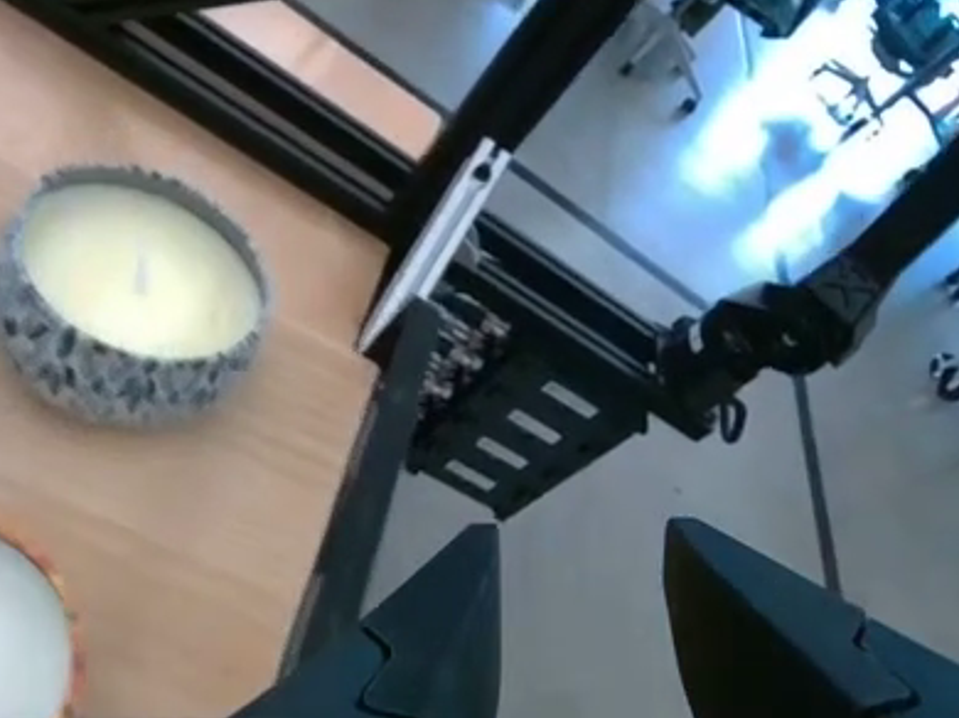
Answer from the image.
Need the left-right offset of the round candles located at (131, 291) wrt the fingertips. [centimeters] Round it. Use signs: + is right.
-10

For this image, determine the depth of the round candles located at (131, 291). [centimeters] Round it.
19

